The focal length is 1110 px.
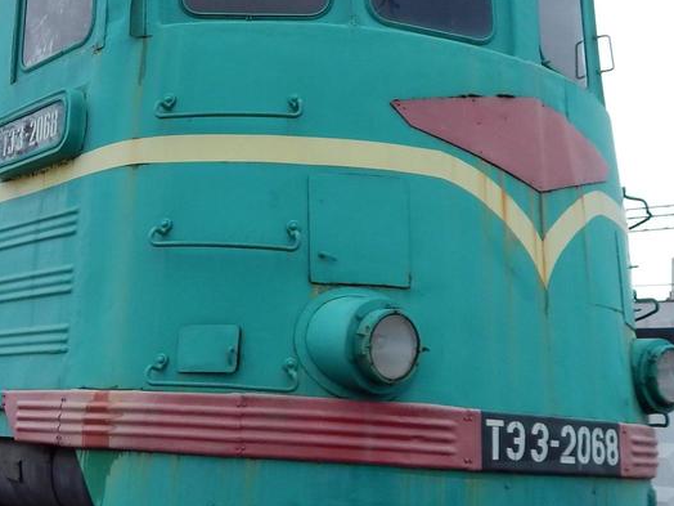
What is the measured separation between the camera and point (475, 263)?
4549 mm

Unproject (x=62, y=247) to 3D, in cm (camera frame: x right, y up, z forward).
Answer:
(-117, 3, 464)

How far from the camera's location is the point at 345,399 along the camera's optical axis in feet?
13.6

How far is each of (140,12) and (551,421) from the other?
7.76ft

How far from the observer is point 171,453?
405 centimetres

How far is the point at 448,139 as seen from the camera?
4606 mm

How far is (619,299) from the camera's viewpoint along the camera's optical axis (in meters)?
5.34

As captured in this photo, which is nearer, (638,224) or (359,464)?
(359,464)

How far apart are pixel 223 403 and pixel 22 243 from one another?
1451mm

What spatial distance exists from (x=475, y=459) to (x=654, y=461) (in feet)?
4.32

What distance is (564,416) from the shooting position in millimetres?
4781

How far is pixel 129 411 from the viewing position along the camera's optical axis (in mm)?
4103

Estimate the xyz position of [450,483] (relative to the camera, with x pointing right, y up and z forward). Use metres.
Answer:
(0.42, -0.88, 4.32)

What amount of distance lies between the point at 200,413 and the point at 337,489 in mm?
576

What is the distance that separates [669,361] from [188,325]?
94.8 inches

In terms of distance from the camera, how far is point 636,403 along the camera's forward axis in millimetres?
5378

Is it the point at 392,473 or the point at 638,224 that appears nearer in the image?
the point at 392,473

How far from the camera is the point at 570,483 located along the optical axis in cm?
477

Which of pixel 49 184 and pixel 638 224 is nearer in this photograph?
pixel 49 184

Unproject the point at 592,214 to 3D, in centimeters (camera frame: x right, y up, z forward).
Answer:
(110, 16, 519)

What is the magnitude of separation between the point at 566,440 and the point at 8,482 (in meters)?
2.41
